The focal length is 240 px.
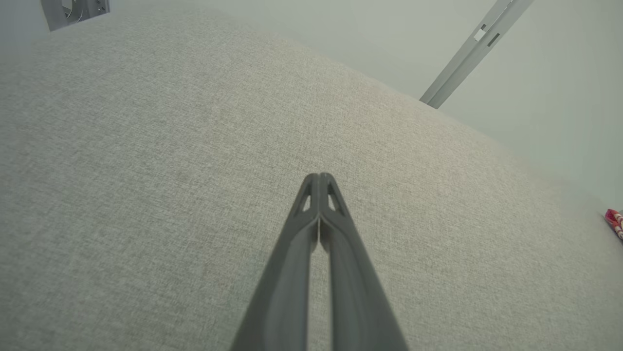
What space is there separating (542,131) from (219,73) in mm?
965

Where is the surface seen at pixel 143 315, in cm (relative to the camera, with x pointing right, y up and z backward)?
(-8.3, -7.3, -11.2)

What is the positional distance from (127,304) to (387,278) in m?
0.15

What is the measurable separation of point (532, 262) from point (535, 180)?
0.21 m

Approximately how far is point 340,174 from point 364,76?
0.24m

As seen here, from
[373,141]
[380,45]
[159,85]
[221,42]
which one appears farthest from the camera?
[380,45]

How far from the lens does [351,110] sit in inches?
11.19

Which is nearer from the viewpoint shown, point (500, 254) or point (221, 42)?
point (500, 254)

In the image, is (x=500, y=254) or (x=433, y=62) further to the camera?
(x=433, y=62)

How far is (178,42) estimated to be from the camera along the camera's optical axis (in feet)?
0.85

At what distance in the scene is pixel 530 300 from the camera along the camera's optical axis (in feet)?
0.65

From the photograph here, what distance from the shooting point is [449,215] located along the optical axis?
226 mm

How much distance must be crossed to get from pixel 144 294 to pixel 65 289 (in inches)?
1.39

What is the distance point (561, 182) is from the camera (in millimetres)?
423

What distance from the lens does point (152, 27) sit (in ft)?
0.87

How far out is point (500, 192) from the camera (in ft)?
0.94

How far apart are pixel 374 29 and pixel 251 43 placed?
1.407ft

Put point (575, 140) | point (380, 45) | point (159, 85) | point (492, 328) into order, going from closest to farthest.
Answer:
point (492, 328) < point (159, 85) < point (380, 45) < point (575, 140)

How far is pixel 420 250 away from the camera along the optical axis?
18.9cm

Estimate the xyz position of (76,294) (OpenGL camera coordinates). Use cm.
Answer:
(-11.3, -6.1, -10.6)

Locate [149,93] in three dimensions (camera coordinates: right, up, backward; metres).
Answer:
(-0.135, 0.062, -0.193)

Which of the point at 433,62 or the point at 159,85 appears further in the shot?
the point at 433,62

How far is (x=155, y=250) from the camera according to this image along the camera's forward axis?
0.419 ft
